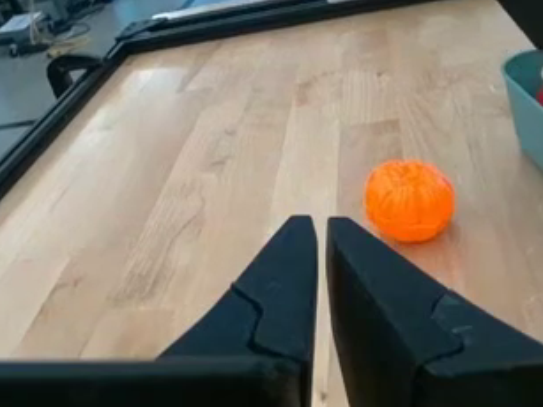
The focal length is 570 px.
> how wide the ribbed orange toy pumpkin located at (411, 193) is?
0.051 m
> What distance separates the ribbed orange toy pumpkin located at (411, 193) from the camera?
0.325 m
